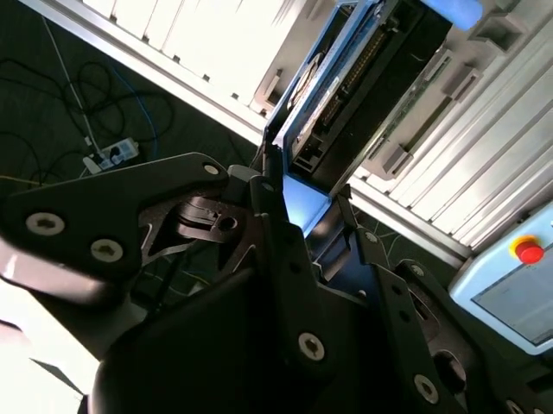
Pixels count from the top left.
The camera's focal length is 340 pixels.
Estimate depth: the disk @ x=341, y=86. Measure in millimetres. 122
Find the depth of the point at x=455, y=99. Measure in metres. 0.377
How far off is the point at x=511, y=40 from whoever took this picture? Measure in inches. 13.2
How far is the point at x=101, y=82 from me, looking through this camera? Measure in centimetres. 123.0
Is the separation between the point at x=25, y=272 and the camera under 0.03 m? no
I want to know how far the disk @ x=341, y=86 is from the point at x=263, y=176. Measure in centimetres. 4.3
